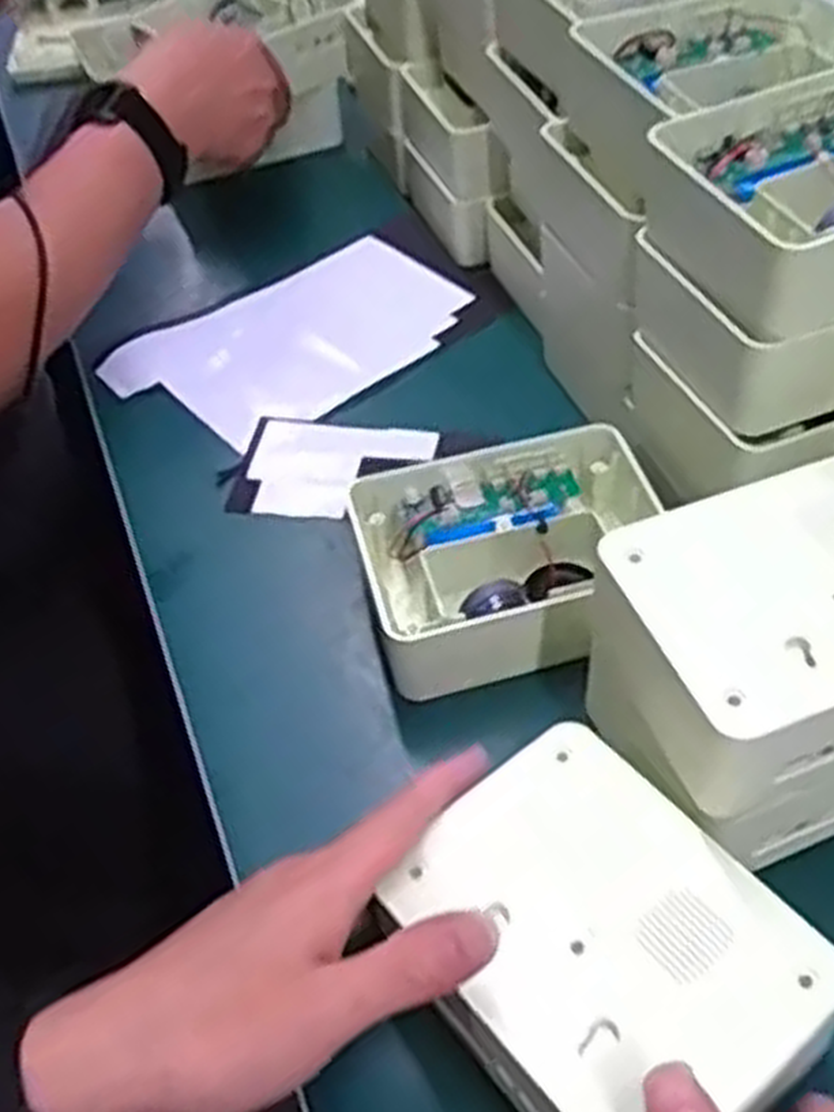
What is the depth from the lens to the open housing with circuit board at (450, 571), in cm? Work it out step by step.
Opposite edges: (365, 583), (662, 509)
Actual size parallel to the image plane ≈ 14.9 cm
Size in pixels = √((662 − 365)² + (583 − 509)²) = 306 px
Focal length ≈ 1090 px
Distance from the camera = focal length × actual size ÷ size in pixels = 1090 × 14.9 ÷ 306 = 53.1 cm
